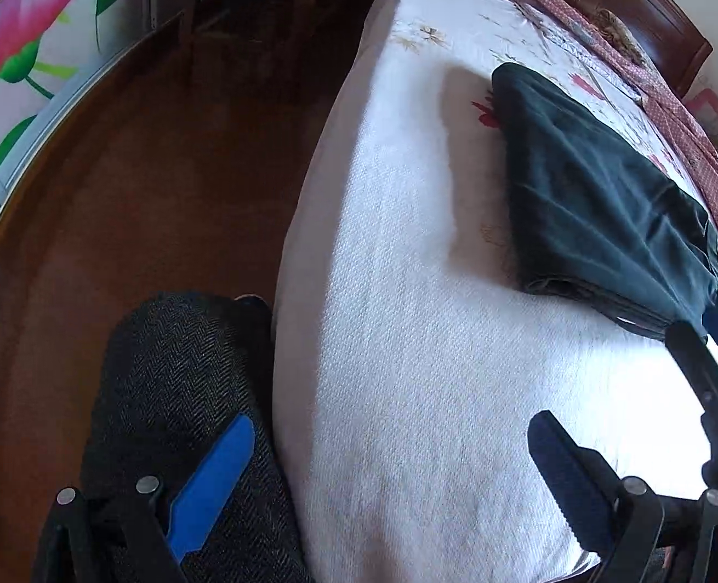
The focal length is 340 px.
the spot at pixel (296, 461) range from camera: 0.124 m.
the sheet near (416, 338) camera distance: 0.154 m.
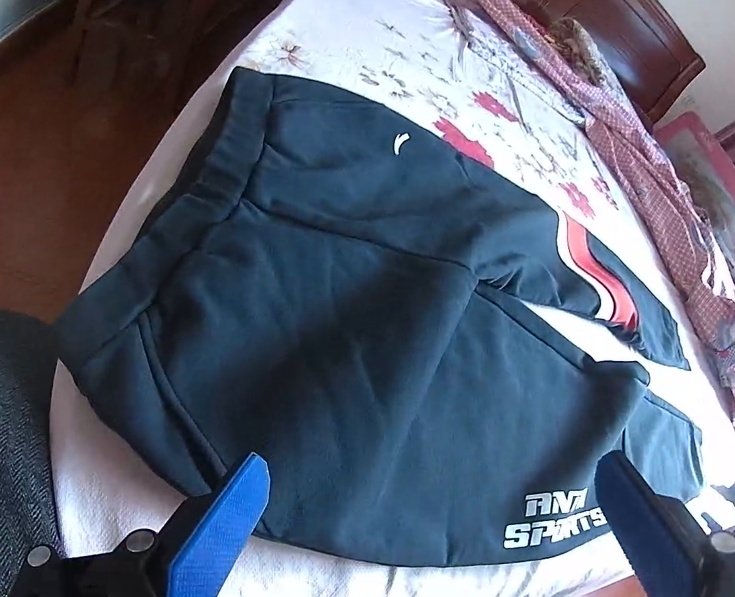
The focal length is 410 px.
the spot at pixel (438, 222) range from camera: 0.331 m.
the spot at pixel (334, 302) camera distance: 0.259 m.
